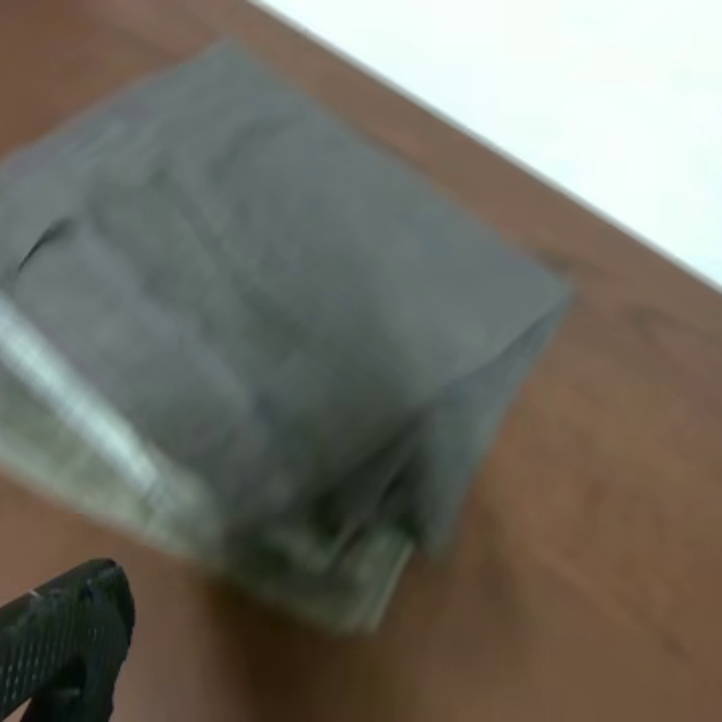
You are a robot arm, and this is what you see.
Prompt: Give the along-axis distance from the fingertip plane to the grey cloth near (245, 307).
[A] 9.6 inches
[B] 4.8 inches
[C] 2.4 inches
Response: A

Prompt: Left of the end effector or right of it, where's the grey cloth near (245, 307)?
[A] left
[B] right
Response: A

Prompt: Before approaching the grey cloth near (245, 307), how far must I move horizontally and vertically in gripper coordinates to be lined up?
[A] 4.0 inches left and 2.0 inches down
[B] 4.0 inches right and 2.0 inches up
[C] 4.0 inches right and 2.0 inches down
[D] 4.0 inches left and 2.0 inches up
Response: A

